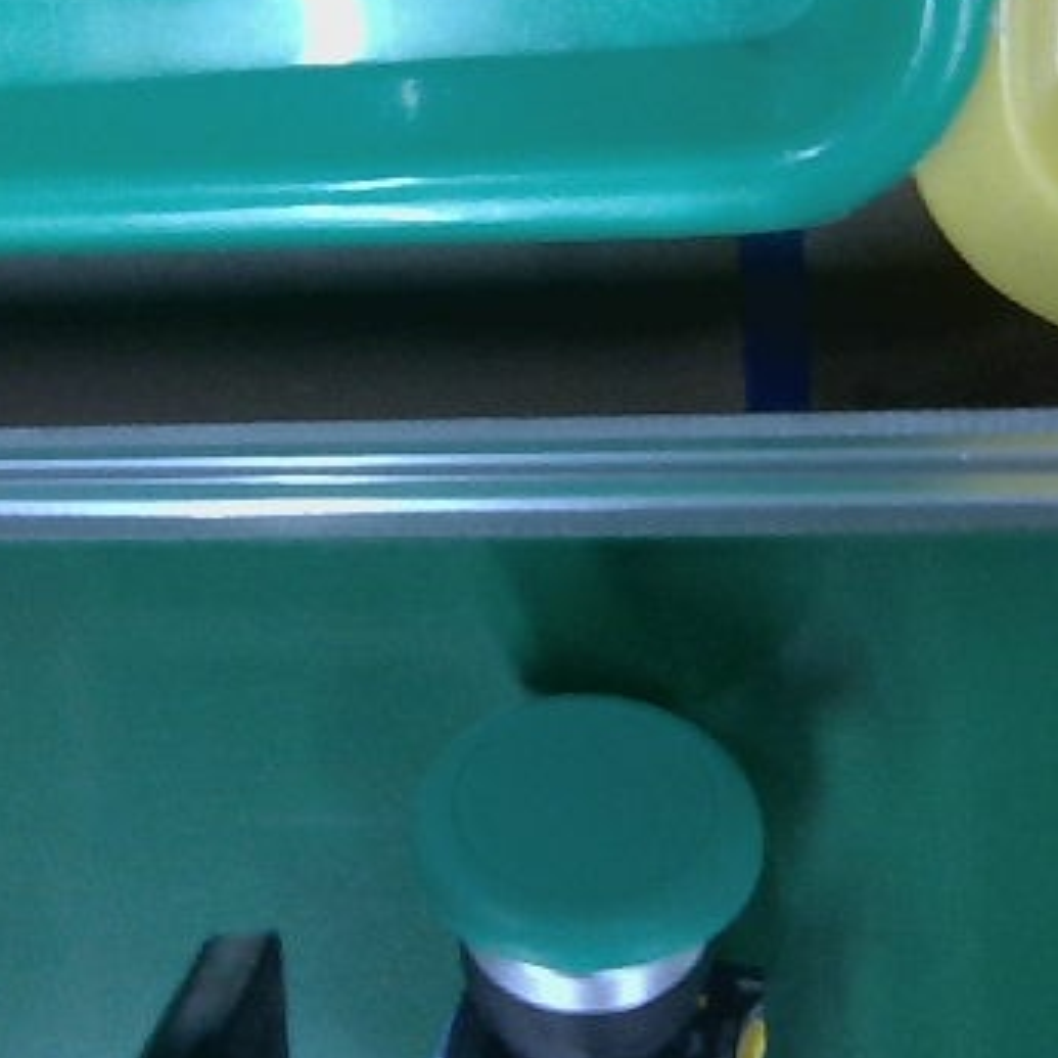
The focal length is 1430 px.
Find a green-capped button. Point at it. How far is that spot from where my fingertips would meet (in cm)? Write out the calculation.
Where the fingertips would meet: at (709, 958), depth ≈ 16.0 cm
Green-capped button: at (587, 835), depth ≈ 15.9 cm
Ahead = object depth - fingertip depth = 15.9 - 16.0 = -0.1 cm
Right of the fingertips ≈ -1.4 cm
Down from the fingertips ≈ -1.4 cm
Distance = sqrt(ahead^2 + right^2 + down^2) = sqrt((-0.1)^2 + (-1.4)^2 + (-1.4)^2) = 2.0 cm
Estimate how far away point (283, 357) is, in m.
0.237
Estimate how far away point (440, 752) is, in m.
0.181
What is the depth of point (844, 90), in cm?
17.8
